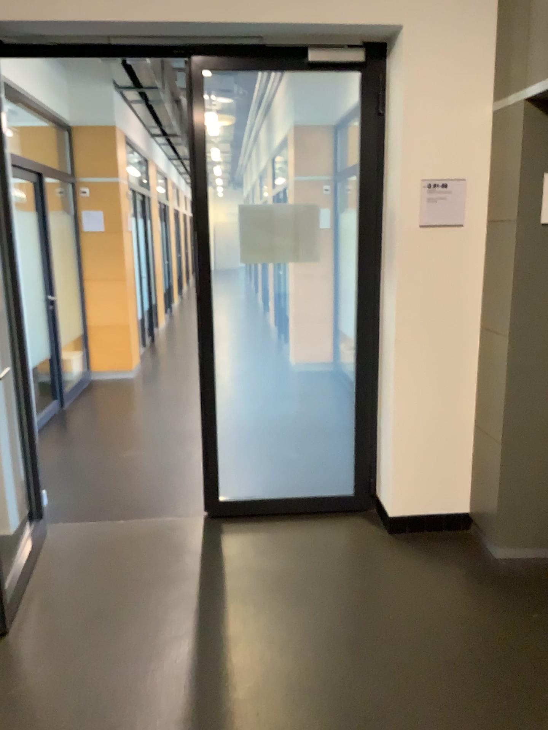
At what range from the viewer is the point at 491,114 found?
2652 mm

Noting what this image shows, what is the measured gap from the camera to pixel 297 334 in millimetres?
3238

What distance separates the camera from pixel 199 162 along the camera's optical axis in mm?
3070

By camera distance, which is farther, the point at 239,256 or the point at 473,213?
the point at 239,256

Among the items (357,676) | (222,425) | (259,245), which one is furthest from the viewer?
(222,425)

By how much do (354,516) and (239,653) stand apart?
50.1 inches

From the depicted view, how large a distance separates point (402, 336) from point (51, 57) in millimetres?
2146

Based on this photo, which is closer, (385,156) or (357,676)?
(357,676)

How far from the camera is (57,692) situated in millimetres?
2141

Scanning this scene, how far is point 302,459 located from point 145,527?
0.94 meters

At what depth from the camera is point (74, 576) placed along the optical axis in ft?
9.34

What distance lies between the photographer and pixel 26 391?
10.4ft

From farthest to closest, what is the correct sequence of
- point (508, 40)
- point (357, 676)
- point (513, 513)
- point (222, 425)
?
1. point (222, 425)
2. point (513, 513)
3. point (508, 40)
4. point (357, 676)

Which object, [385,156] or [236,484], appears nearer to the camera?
[385,156]

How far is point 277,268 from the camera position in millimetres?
3178

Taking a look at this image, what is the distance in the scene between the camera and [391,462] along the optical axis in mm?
3158

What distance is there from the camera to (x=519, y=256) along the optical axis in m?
2.72

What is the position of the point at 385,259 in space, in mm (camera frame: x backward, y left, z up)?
(-3123, -572, 497)

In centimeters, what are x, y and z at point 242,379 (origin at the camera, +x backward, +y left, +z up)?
(-329, 16, -12)

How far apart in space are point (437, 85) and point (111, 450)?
318 cm

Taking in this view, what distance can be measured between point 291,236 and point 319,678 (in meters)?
2.02

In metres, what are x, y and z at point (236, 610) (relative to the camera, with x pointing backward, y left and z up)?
(-2.57, 0.15, -1.06)

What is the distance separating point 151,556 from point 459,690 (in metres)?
1.54
